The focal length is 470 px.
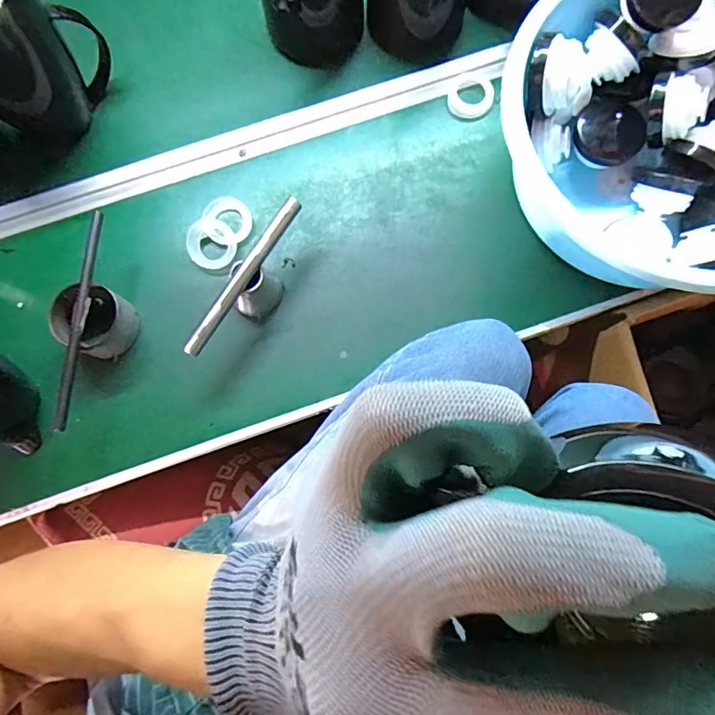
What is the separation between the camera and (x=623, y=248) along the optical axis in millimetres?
534

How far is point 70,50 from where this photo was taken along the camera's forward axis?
1.786ft

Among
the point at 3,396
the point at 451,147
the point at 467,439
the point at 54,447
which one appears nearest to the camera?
the point at 467,439

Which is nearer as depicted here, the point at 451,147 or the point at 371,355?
the point at 371,355

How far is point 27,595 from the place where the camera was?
0.234 meters

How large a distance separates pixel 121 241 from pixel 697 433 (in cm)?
89.0

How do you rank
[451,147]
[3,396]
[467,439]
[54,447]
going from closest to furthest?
[467,439] < [3,396] < [54,447] < [451,147]

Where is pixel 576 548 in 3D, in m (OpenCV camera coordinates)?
(0.039, 0.034, 0.085)

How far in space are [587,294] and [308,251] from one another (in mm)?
337

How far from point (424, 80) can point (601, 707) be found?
67.7cm

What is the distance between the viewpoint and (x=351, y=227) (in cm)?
57.8

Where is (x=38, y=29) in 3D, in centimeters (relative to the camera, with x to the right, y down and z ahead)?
(-33.9, -34.9, 50.0)

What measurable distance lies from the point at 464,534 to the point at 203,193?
0.595 m

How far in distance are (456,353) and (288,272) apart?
0.255 m

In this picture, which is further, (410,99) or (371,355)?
(410,99)

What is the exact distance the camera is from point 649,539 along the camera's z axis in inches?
3.42

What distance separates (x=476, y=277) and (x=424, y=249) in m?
0.071

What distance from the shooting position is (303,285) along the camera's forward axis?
569mm

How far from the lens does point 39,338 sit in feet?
1.906

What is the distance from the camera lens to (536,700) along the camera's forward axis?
0.300ft

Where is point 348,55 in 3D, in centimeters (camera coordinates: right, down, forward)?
(-1.2, -40.9, 63.4)

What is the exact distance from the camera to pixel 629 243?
21.10 inches
